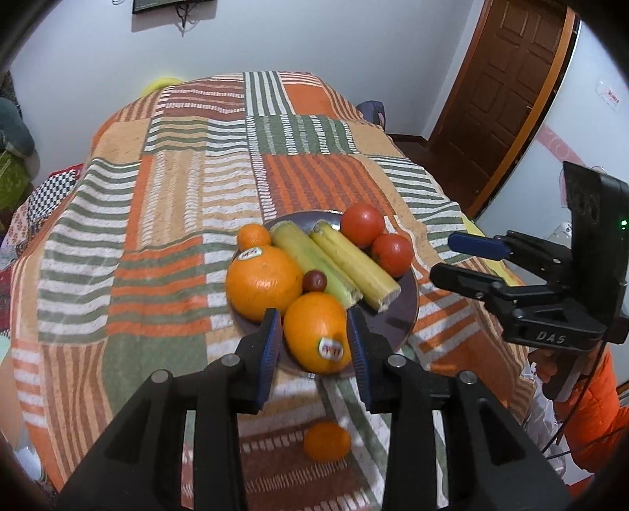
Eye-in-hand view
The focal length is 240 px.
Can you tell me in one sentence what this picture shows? A gripper reaches toward a dark plate of fruit and vegetables on a bed with a striped patchwork cover, while a second black gripper with blue-tipped fingers comes in from the right.
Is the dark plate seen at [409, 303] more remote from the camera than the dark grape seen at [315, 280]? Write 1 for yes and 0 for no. 1
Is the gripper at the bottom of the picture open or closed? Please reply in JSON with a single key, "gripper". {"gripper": "open"}
